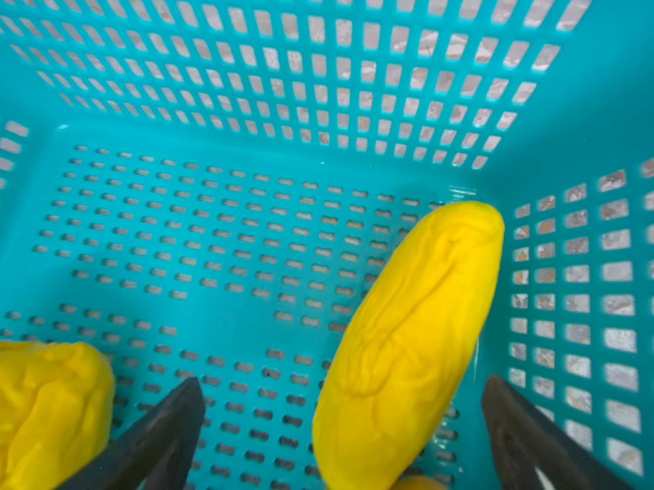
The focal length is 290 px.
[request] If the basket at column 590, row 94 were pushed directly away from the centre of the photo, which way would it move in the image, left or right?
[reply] right
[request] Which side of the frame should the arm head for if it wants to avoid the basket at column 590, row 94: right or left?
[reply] left
